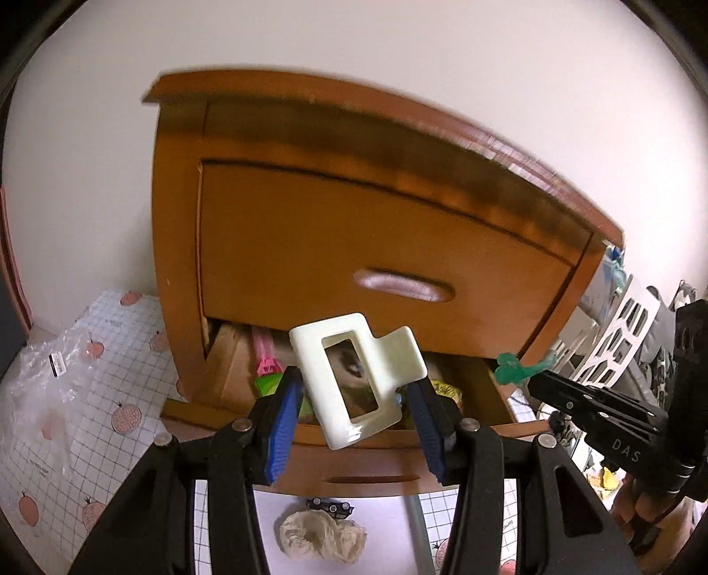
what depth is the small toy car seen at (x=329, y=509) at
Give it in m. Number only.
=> 0.314
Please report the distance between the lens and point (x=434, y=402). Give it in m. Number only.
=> 0.090
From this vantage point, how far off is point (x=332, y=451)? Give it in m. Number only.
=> 0.178
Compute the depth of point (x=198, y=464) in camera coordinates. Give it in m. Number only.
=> 0.061
